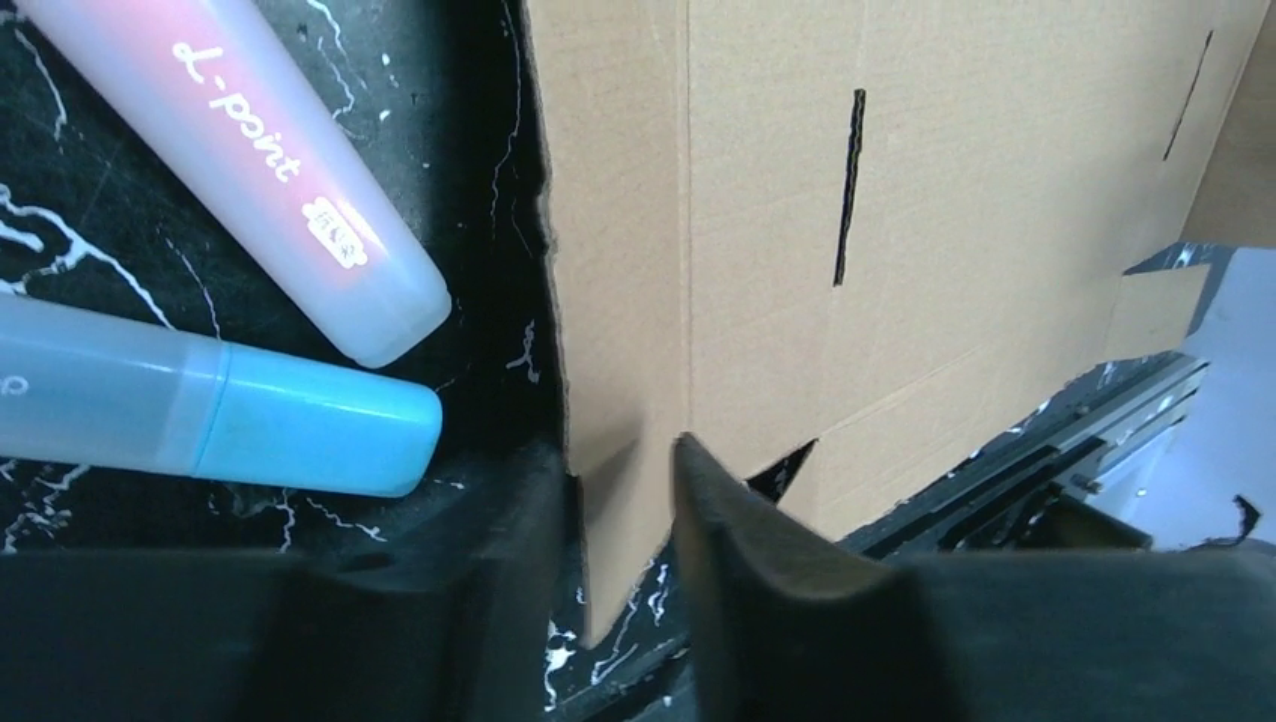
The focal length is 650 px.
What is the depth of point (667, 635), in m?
0.239
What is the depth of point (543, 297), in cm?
15.1
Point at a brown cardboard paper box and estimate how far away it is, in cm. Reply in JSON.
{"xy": [870, 181], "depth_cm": 20.0}
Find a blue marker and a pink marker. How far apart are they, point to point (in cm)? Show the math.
Blue marker: at (130, 394), depth ≈ 9.7 cm
Pink marker: at (188, 63), depth ≈ 8.6 cm
Difference in the image plane ≈ 4.8 cm
Depth difference = 9.7 − 8.6 = 1.1 cm
Total distance = √(difference in the image plane² + depth difference²) = √(4.8² + 1.1²) = 4.9 cm
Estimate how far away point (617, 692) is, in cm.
23.8
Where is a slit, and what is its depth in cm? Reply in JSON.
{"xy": [1212, 30], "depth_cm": 30.6}
